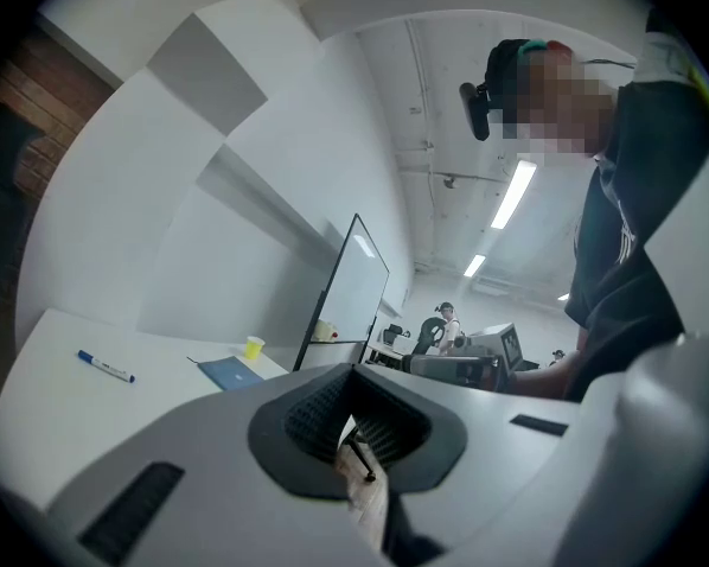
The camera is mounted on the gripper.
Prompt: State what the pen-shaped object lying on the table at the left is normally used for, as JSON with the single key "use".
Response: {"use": "writing or drawing"}

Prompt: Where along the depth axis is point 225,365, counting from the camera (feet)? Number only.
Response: 1.5

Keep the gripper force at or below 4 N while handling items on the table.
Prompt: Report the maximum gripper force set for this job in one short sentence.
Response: The maximum gripper force is 4 N.

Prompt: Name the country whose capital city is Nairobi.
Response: Kenya

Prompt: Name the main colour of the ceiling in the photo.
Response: White

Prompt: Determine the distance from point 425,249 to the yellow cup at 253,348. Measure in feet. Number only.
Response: 13.9

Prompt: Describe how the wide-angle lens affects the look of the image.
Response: Curved fisheye distortion, dark corners

